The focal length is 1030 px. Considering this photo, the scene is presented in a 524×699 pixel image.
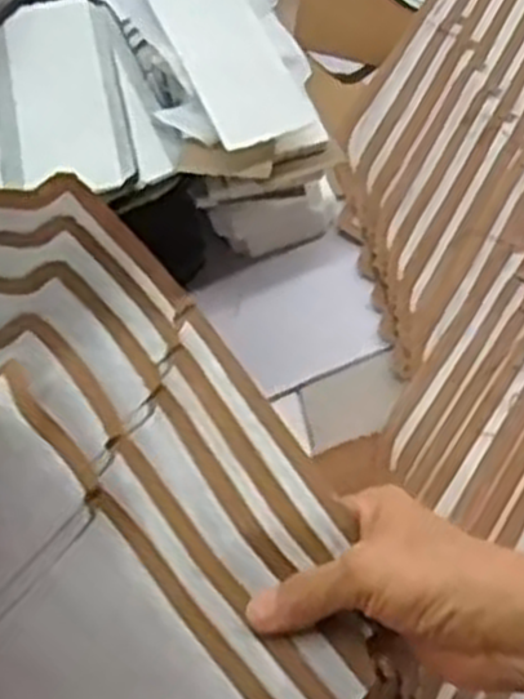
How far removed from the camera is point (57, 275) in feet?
1.824

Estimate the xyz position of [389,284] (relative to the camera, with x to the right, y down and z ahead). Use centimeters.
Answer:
(7.6, -3.9, 61.8)

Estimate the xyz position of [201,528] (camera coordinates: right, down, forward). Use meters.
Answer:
(-0.026, 0.078, 0.487)

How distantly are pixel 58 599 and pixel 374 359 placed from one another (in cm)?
21.3

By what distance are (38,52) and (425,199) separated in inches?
9.99

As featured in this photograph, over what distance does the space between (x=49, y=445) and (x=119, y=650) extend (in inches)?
3.87

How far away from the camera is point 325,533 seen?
0.467 m

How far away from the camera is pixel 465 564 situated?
42.3 centimetres

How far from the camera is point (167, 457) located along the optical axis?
51.6cm

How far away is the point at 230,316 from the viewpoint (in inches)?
24.59

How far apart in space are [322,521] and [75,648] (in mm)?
123

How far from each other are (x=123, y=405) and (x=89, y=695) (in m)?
0.131

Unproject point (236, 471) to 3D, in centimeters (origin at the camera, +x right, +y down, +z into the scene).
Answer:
(-1.1, 5.4, 49.5)

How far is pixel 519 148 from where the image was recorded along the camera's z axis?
65.2 cm

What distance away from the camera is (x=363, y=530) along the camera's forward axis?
453 mm

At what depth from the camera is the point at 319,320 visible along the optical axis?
0.619 m

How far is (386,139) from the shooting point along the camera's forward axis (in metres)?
0.668

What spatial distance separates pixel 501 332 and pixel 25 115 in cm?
30.1
